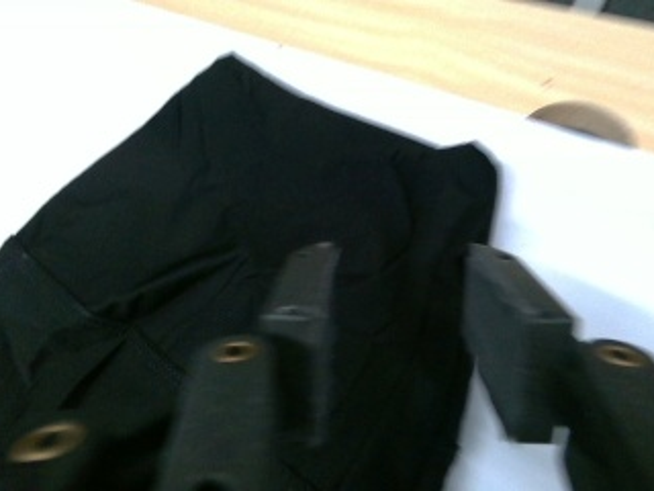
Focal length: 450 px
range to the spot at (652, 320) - 133 mm
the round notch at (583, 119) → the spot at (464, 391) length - 145 mm
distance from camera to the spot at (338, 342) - 139 mm
